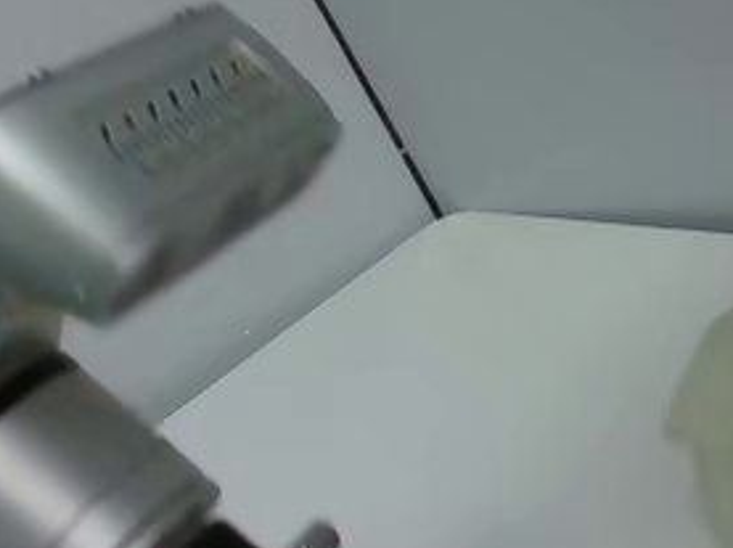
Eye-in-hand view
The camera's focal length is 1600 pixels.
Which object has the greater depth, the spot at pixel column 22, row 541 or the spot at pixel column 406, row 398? The spot at pixel column 406, row 398.
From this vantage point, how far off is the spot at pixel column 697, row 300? Roughly 72.2 cm.
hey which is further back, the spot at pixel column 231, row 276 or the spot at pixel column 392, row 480 The spot at pixel column 231, row 276.
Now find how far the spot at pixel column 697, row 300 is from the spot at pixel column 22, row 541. Roughly 43.8 cm.
